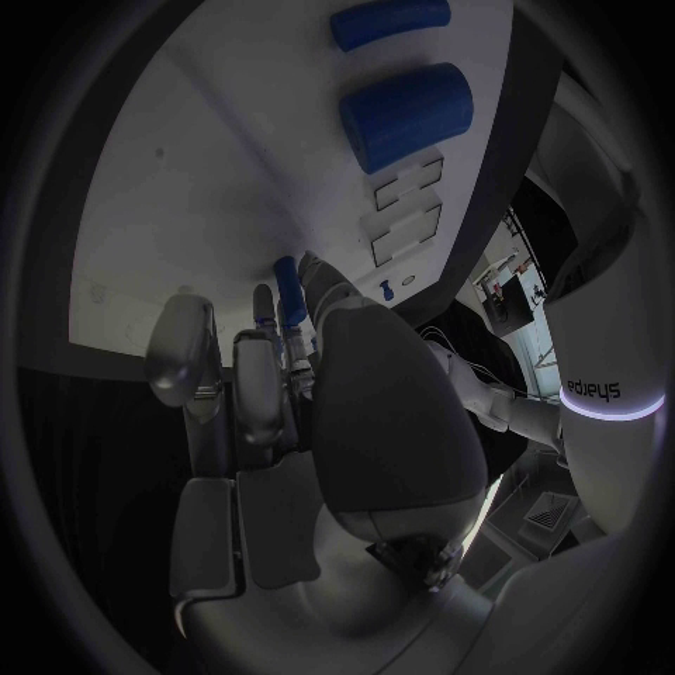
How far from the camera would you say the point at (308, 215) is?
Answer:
approximately 0.120m
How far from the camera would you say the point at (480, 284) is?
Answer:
approximately 1.492m
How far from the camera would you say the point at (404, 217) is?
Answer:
approximately 0.132m
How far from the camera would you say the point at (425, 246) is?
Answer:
approximately 0.203m
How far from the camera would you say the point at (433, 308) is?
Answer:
approximately 0.563m
